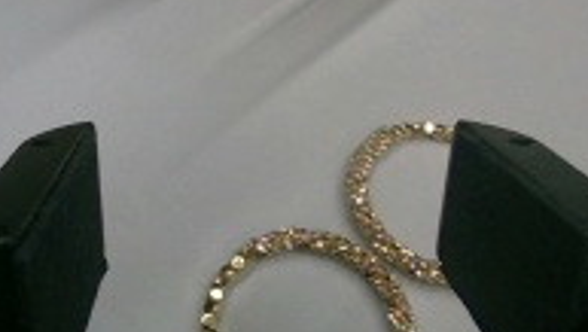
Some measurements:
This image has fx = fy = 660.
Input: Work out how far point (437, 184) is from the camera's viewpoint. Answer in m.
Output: 0.164 m.
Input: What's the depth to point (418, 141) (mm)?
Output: 171 mm.
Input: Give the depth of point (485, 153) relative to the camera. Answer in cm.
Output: 9.7 cm.
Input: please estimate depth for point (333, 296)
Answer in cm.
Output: 14.3 cm.
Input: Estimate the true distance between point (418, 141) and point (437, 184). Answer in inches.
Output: 0.5 in.
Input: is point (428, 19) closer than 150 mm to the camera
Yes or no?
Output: No.
